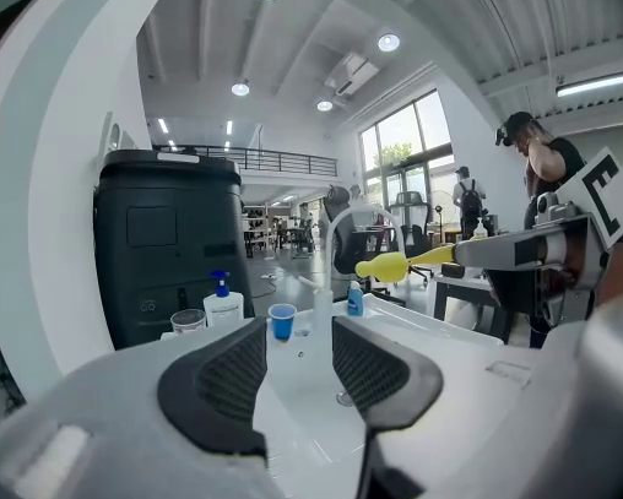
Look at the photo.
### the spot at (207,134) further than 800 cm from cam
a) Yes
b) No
b

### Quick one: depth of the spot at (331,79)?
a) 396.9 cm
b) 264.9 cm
a

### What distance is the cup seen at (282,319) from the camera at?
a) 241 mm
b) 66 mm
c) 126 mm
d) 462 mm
d

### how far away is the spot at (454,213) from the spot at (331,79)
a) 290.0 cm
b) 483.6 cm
b

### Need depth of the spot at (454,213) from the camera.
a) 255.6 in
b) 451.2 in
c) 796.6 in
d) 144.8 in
d

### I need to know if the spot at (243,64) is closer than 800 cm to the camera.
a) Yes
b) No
a

